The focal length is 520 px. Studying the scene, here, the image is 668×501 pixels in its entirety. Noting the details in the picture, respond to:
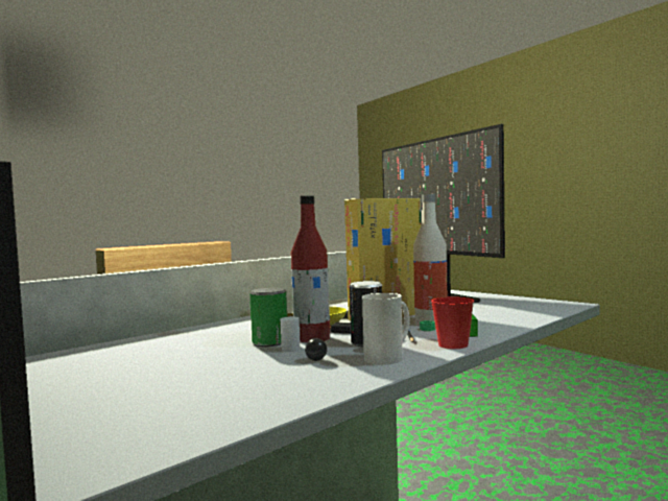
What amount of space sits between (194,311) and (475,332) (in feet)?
2.435

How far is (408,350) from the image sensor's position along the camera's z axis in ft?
3.193

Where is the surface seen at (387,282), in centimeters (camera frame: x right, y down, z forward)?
(13.2, 7.8, 126.1)

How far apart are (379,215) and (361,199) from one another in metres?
0.062

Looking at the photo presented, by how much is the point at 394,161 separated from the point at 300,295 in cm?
75.6

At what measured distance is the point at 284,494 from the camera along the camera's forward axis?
160.7cm

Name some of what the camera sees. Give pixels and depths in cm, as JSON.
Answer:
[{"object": "bottle", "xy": [428, 263], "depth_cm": 115.1}, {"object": "mug", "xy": [384, 328], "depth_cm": 88.1}, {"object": "monitor", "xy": [457, 189], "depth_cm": 140.0}, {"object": "cylinder", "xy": [290, 334], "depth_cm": 100.0}]

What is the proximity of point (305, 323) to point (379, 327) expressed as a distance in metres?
0.228

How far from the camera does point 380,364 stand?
2.906ft

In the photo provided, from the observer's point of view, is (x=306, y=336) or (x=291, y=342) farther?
(x=306, y=336)

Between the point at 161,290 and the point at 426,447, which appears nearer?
the point at 161,290

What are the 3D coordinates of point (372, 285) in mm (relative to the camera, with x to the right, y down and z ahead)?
(75, 68, 1004)

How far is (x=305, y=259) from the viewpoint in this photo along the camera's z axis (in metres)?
1.055

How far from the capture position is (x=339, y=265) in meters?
1.735

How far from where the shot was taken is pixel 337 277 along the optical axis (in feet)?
5.675

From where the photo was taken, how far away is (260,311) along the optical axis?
1.045m

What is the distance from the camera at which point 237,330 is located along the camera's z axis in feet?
4.006

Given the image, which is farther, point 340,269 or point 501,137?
point 340,269
